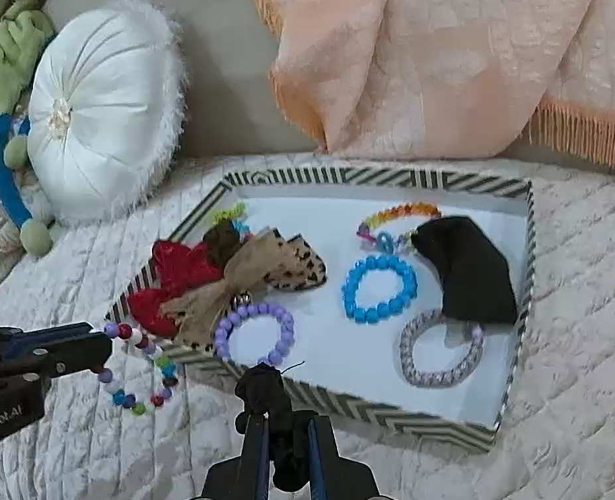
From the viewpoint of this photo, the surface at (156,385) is 301 millimetres away.
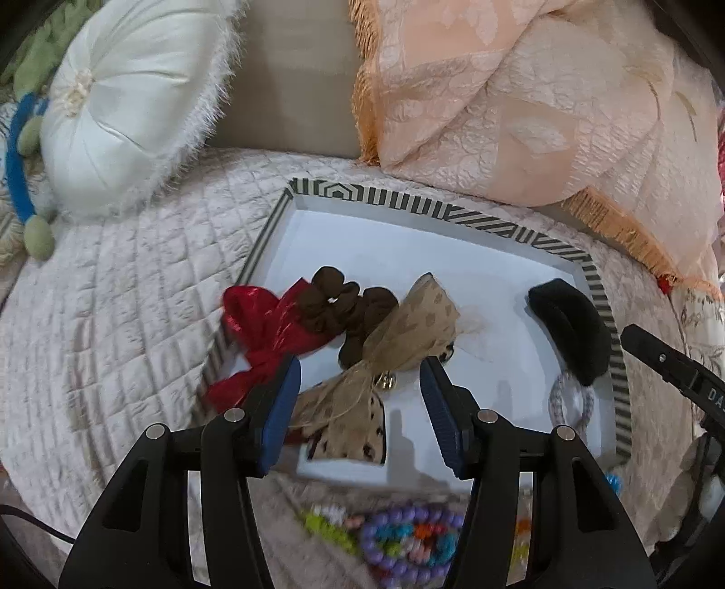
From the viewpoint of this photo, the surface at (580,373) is 172 millimetres away.
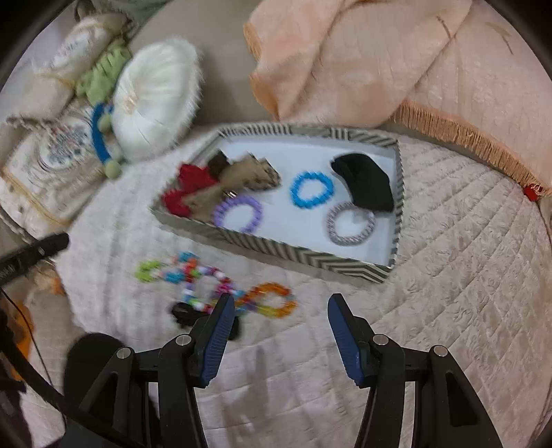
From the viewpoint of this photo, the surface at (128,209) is 361 millimetres away.
